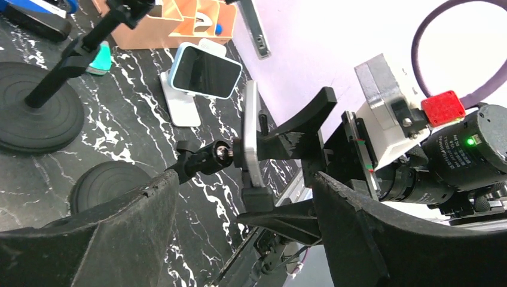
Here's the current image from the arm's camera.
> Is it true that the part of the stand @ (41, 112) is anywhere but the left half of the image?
No
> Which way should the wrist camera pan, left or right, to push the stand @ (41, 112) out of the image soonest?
Right
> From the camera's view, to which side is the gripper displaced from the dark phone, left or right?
Right
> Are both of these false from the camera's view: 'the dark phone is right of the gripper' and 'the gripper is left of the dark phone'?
Yes
